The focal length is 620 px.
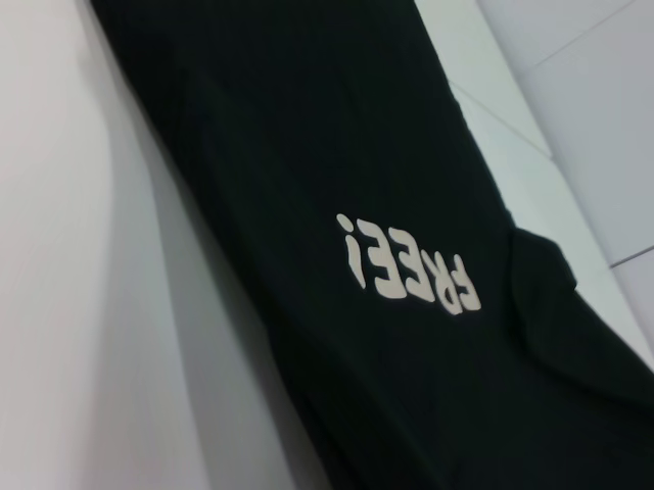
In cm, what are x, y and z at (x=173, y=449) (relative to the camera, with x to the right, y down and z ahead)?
(-4.9, 6.8, 21.1)

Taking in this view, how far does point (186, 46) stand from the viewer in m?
0.31

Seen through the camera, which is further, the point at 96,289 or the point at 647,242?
the point at 647,242

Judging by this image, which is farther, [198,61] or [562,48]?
[562,48]

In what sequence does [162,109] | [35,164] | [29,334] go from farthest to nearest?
[162,109], [35,164], [29,334]

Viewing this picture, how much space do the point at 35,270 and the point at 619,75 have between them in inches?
39.82

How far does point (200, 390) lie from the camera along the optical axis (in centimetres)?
23.2

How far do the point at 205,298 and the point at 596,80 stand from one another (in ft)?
3.12

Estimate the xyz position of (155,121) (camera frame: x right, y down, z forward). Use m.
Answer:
(-0.075, -0.058, 0.287)

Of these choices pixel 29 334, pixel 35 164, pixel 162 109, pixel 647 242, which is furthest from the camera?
pixel 647 242

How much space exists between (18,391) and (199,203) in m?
0.12

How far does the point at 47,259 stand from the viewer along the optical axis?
210 mm

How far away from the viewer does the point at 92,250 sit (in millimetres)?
225

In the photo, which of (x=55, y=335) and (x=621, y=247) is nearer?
(x=55, y=335)

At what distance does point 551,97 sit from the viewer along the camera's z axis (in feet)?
3.47

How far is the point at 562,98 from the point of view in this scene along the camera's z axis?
41.19 inches

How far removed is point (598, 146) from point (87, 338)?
0.97m

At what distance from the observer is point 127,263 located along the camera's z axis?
23.4cm

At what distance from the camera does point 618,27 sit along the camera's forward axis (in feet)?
3.29

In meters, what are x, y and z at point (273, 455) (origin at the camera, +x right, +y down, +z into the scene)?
(-0.018, 0.081, 0.244)

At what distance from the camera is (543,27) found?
1080 millimetres

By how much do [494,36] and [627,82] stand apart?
0.843 ft

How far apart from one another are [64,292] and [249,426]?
0.282 ft
